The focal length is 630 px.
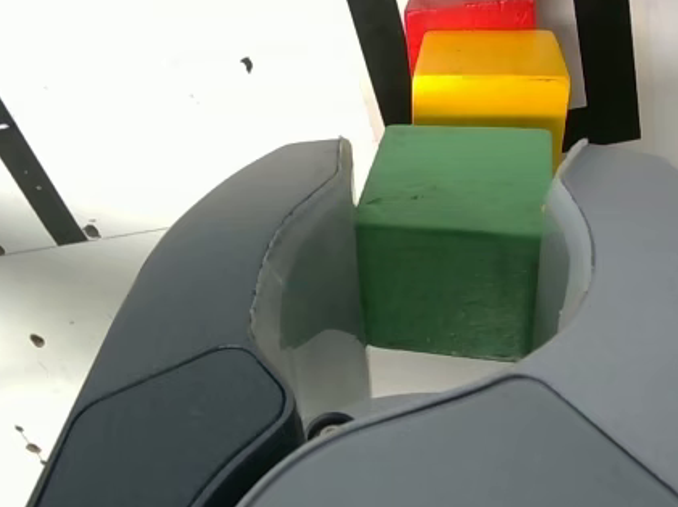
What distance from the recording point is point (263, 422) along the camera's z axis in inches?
2.69

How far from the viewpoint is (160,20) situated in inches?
9.80

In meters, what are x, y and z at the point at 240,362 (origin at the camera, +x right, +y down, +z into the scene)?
(-0.011, 0.013, 0.075)

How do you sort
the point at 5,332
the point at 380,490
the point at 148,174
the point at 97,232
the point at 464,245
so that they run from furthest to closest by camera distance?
the point at 5,332
the point at 97,232
the point at 148,174
the point at 464,245
the point at 380,490

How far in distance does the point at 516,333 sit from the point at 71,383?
35.2 cm

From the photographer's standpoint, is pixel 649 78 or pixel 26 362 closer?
pixel 649 78

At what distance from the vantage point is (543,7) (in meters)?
0.218

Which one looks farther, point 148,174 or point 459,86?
point 148,174

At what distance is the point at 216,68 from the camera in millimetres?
257

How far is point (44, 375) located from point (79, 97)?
0.679ft

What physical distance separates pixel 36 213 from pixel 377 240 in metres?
0.261

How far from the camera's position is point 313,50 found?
0.802 feet

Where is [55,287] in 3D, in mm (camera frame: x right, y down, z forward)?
(-158, 18, 356)

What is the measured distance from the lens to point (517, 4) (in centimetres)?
18.3

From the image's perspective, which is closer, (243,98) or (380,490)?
(380,490)

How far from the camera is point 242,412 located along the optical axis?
0.069 metres

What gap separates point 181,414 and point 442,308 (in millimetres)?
68

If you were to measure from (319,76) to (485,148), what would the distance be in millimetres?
128

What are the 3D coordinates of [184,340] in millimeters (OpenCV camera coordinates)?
(-19, 11, 79)

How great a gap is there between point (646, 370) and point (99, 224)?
301 mm

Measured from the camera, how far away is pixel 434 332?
13.0 centimetres

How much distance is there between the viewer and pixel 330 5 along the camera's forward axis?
232mm

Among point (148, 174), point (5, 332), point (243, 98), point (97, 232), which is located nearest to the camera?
point (243, 98)
